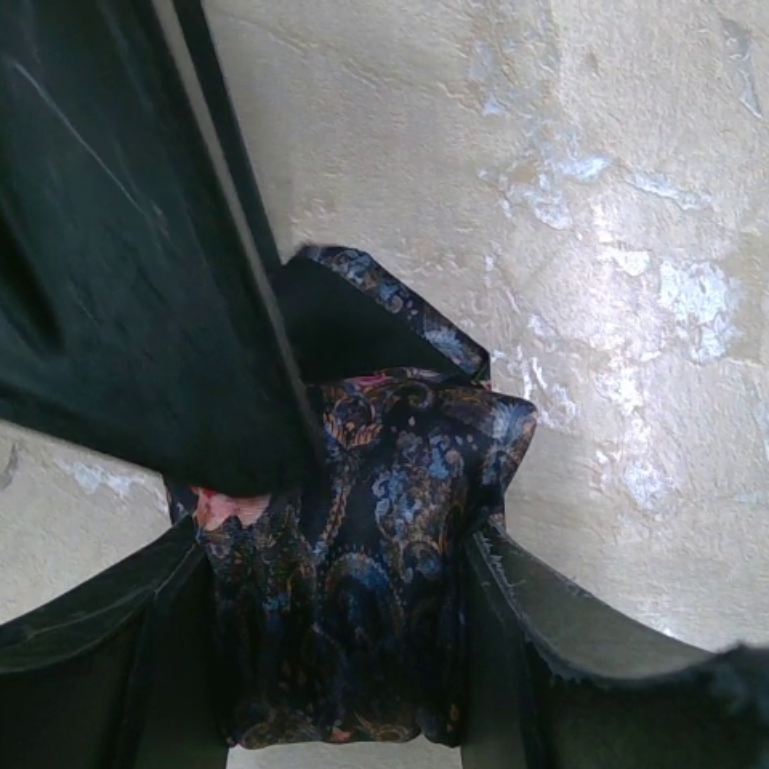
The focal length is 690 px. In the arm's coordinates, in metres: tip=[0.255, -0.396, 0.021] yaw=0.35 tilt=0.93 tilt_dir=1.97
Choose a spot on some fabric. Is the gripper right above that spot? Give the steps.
Fabric: at (338, 607)
Where the gripper would land: (349, 501)
Gap right in the picture ≈ 0.003 m
Gap up in the picture ≈ -0.013 m
Picture right, in the arm's axes = (cos(yaw), sin(yaw)) = (cos(0.35), sin(0.35)) = (0.939, 0.343)
Picture up, in the arm's axes = (-sin(yaw), cos(yaw)) = (-0.343, 0.939)
Move = gap right * picture right + gap up * picture up = 0.003 * (0.939, 0.343) + (-0.013) * (-0.343, 0.939) = (0.007, -0.011) m
Goal = tip + move = (0.255, -0.396) + (0.007, -0.011) = (0.262, -0.407) m
Length of the move = sqrt(0.007^2 + (-0.011)^2) = 0.013 m
Lined up (within 0.02 m)? 0.013 < 0.02, so yes
